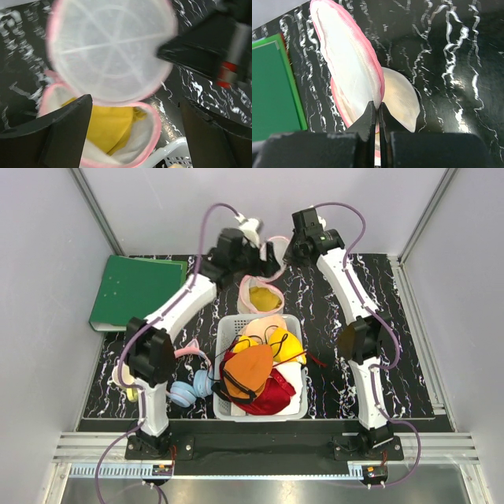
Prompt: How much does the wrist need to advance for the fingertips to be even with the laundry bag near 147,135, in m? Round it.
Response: Approx. 0.04 metres

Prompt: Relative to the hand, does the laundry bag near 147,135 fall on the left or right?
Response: Right

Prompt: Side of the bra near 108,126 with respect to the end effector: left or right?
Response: Left

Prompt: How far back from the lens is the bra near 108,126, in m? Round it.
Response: Approx. 0.31 metres

